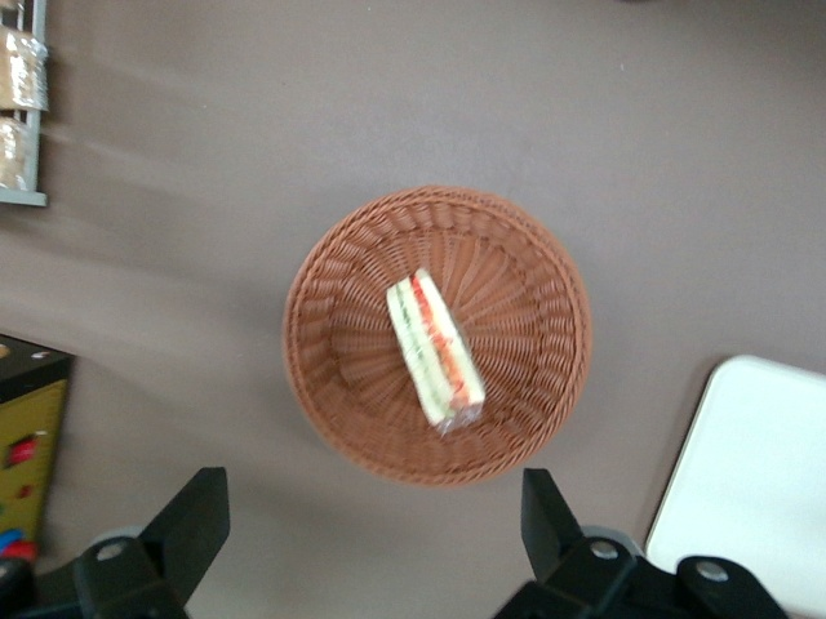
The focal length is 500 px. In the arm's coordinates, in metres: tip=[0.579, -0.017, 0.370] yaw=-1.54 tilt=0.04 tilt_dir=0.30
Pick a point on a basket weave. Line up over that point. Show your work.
Basket weave: pixel (506, 277)
Going straight down, the gripper lands at: (404, 331)
Error right in the picture ≈ 0.101 m
Error up in the picture ≈ 0.044 m
Picture right, in the arm's axes = (cos(yaw), sin(yaw)) = (cos(-1.54), sin(-1.54)) = (0.031, -1.000)
Picture up, in the arm's axes = (-sin(yaw), cos(yaw)) = (1.000, 0.031)
Move = error right × picture right + error up × picture up = 0.101 × (0.031, -1.000) + 0.044 × (1.000, 0.031) = (0.047, -0.100) m
Target = tip + move = (0.579, -0.017) + (0.047, -0.100) = (0.626, -0.117) m
Length of the move = √(0.047² + (-0.100)²) = 0.110 m
Lined up already (within 0.02 m)? 0.110 ≥ 0.02, so no
